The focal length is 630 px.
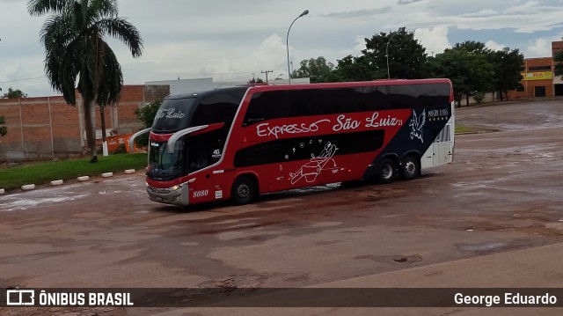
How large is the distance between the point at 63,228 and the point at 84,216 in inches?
83.9

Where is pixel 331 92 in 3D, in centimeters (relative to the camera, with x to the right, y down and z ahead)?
(169, -222, 2130)

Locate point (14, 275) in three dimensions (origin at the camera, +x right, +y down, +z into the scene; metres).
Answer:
(-4.77, 2.11, 11.16)

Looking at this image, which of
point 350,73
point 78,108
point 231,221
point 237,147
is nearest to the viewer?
point 231,221

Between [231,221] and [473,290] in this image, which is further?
[231,221]

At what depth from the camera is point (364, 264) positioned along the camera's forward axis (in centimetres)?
1040

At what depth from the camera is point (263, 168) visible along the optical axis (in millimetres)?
20141

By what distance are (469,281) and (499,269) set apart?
0.81 metres

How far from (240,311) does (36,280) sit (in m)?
4.61

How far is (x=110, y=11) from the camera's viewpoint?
34188 millimetres

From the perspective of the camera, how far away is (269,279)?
9789mm

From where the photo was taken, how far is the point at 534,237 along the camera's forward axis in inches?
472

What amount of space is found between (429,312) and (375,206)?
10.4 metres

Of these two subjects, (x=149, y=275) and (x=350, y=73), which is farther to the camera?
(x=350, y=73)

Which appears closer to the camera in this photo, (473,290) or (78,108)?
(473,290)

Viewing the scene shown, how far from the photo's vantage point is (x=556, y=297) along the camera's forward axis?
7.72m

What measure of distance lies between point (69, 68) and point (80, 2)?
141 inches

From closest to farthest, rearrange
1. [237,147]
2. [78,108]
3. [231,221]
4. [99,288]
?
1. [99,288]
2. [231,221]
3. [237,147]
4. [78,108]

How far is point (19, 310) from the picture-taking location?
8789 millimetres

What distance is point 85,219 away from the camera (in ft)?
61.4

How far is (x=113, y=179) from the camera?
31422 millimetres

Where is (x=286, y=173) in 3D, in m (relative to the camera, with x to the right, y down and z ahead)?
(0.16, 0.52, 20.58)

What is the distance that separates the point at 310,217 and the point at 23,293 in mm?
8082
